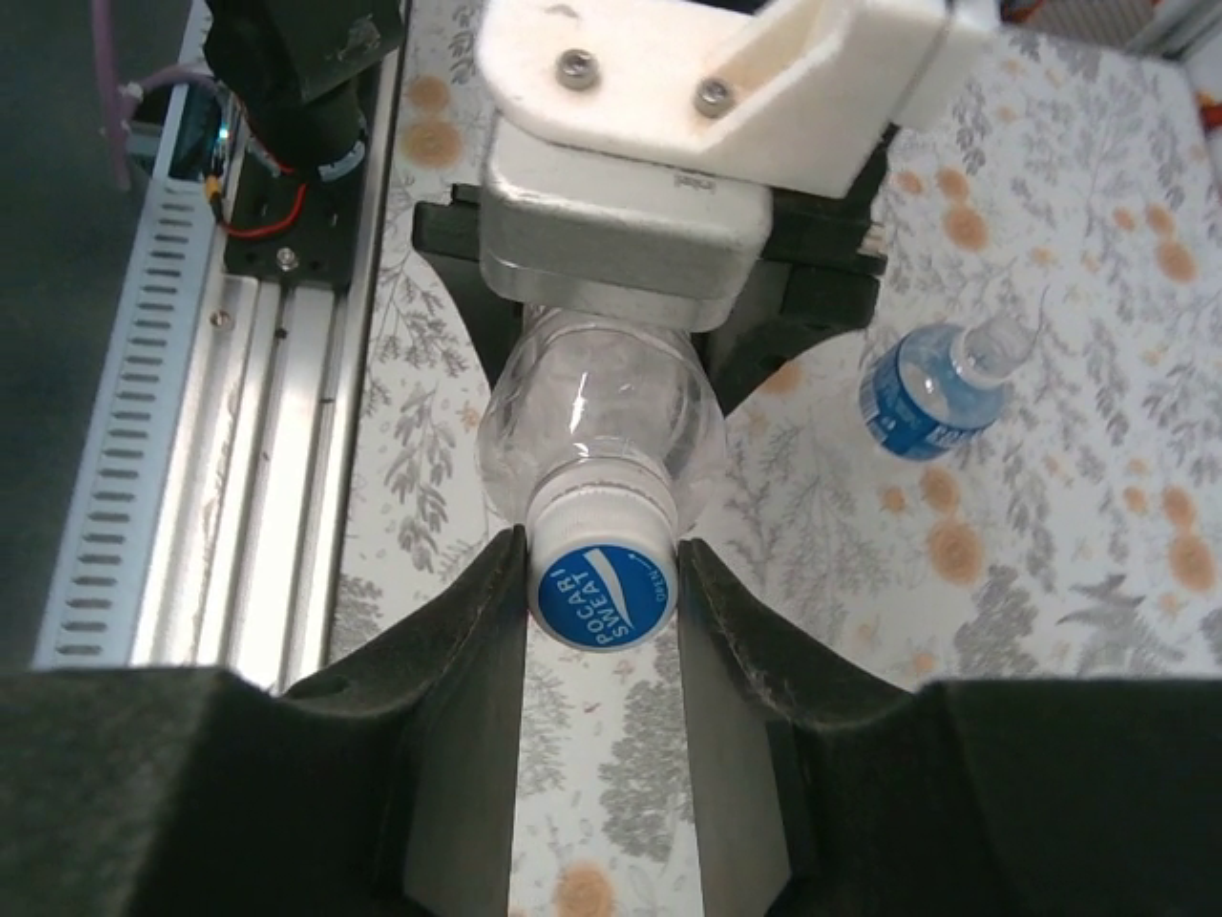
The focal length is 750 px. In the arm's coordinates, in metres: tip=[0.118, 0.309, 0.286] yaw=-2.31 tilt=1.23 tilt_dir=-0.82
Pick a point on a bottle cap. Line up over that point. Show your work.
Bottle cap: at (602, 574)
Going straight down, the gripper lands at: (605, 552)
Error right in the image: about -0.002 m
Error up in the image: about -0.006 m
Image right, in the arm's axes = (cos(yaw), sin(yaw)) = (cos(-2.31), sin(-2.31)) = (-0.674, -0.739)
Image up, in the arm's axes = (-sin(yaw), cos(yaw)) = (0.739, -0.674)
Move = error right * image right + error up * image up = -0.002 * (-0.674, -0.739) + (-0.006) * (0.739, -0.674) = (-0.003, 0.006) m
Target = tip + move = (0.118, 0.309) + (-0.003, 0.006) = (0.115, 0.315) m
Length of the move = sqrt((-0.003)^2 + 0.006^2) = 0.007 m
Lined up to begin with (within 0.02 m)? 0.007 < 0.02, so yes
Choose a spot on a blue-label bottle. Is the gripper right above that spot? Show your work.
Blue-label bottle: at (930, 388)
Going straight down, the gripper lands at: (605, 552)
Error right in the image: about 0.203 m
Error up in the image: about 0.129 m
Image right, in the arm's axes = (cos(yaw), sin(yaw)) = (cos(-2.31), sin(-2.31)) = (-0.674, -0.739)
Image up, in the arm's axes = (-sin(yaw), cos(yaw)) = (0.739, -0.674)
Move = error right * image right + error up * image up = 0.203 * (-0.674, -0.739) + 0.129 * (0.739, -0.674) = (-0.041, -0.237) m
Target = tip + move = (0.118, 0.309) + (-0.041, -0.237) = (0.077, 0.072) m
Length of the move = sqrt((-0.041)^2 + (-0.237)^2) = 0.241 m
Lined up (within 0.02 m)? 0.241 >= 0.02, so no
